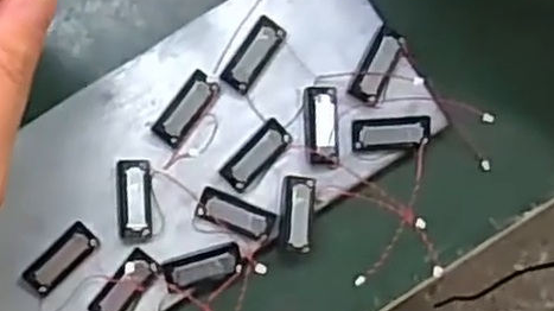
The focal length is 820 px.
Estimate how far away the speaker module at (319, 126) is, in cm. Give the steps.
Edge pixels: (320, 86), (323, 166)
True size ≈ 2.8 cm
Size in the image = √((323 - 320)² + (166 - 86)²) = 80 px
Depth = focal length × true size / size in the image = 820 × 2.8 / 80 = 28.7 cm
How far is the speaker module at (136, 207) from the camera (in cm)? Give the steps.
Edge pixels: (133, 160), (135, 243)
True size ≈ 2.9 cm
Size in the image = √((135 - 133)² + (243 - 160)²) = 83 px
Depth = focal length × true size / size in the image = 820 × 2.9 / 83 = 28.7 cm
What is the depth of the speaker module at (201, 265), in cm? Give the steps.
Edge pixels: (165, 282), (241, 260)
True size ≈ 2.7 cm
Size in the image = √((241 - 165)² + (282 - 260)²) = 79 px
Depth = focal length × true size / size in the image = 820 × 2.7 / 79 = 28.0 cm
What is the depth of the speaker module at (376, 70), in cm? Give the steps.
Edge pixels: (395, 31), (360, 101)
True size ≈ 2.8 cm
Size in the image = √((395 - 360)² + (101 - 31)²) = 78 px
Depth = focal length × true size / size in the image = 820 × 2.8 / 78 = 29.4 cm
